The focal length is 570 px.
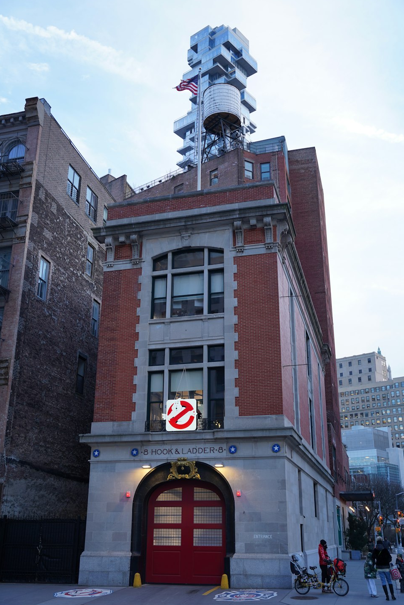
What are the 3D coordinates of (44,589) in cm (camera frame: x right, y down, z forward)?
(-568, 1035, 2056)

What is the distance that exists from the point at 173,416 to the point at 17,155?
18.4 meters

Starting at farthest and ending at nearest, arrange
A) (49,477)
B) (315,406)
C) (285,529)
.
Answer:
1. (315,406)
2. (49,477)
3. (285,529)

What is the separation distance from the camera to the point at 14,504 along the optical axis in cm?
2621

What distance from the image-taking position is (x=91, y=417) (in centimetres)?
3512

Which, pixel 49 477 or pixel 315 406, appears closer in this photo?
pixel 49 477

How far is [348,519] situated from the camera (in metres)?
61.9

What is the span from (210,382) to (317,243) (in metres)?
47.3

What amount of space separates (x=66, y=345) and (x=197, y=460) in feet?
46.1

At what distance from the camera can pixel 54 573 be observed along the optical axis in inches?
878

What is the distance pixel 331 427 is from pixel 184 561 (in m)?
34.7

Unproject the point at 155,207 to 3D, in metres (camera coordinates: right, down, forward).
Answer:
(-2.12, -4.34, 26.22)

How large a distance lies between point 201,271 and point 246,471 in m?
8.59

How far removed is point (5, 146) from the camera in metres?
32.1

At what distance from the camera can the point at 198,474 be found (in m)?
21.6

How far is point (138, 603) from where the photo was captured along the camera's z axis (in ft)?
56.3

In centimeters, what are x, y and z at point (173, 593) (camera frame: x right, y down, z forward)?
(-95, 968, 1894)

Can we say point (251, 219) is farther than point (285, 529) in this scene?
Yes

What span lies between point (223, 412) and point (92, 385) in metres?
15.6

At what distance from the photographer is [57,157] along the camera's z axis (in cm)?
3361

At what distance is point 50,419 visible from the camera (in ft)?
99.4

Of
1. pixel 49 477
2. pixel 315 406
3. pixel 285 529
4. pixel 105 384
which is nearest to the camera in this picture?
pixel 285 529

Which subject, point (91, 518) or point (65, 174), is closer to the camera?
point (91, 518)
